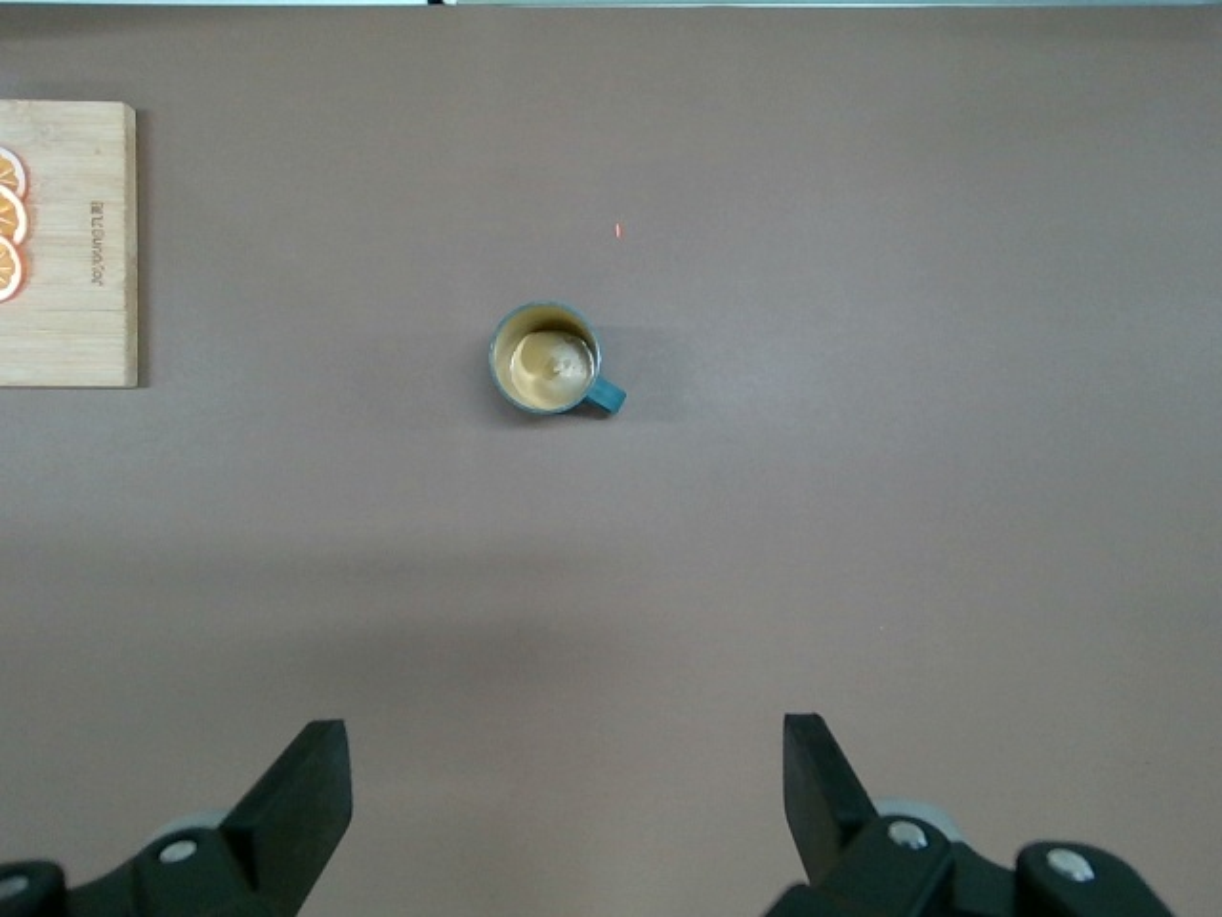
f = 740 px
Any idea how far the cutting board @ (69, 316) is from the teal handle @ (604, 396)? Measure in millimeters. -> Just about 459mm.
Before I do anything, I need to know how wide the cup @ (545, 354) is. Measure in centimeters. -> Something like 9.3cm.
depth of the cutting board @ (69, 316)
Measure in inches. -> Maybe 24.4in.
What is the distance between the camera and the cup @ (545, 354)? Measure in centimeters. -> Roughly 63.6cm from the viewpoint.
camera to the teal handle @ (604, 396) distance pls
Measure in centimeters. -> I'd say 61.6cm.
